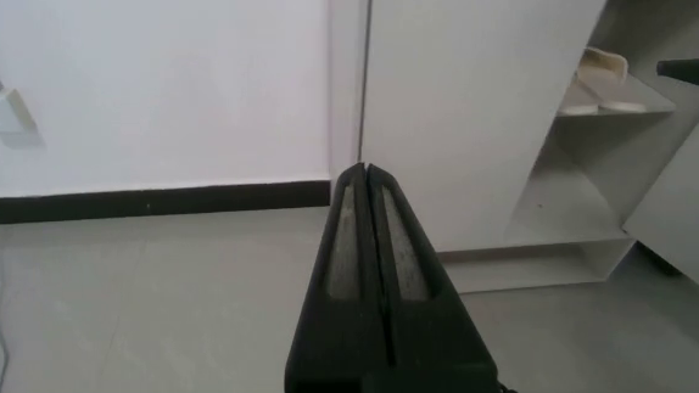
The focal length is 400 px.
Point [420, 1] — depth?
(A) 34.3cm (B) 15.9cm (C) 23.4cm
A
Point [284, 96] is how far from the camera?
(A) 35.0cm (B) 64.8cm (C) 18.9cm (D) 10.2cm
B
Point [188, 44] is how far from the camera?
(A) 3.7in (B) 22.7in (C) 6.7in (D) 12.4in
B
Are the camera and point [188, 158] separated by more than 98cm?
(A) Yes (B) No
B
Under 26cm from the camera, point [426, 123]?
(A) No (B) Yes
A
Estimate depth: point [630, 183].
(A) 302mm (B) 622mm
B
